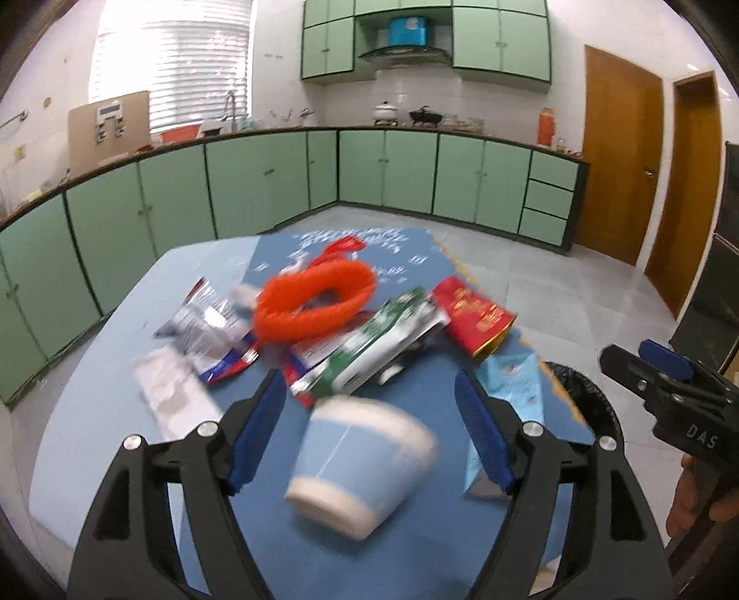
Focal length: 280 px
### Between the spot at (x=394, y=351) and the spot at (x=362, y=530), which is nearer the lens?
spot at (x=362, y=530)

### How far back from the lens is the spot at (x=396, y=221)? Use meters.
2.28

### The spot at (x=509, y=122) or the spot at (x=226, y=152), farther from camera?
spot at (x=509, y=122)

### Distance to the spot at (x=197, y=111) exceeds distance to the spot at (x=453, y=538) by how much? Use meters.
1.36

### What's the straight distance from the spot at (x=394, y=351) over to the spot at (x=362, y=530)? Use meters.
0.14

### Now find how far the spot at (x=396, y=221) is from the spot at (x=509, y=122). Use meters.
1.47

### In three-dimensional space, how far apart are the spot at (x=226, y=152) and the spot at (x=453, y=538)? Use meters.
1.91

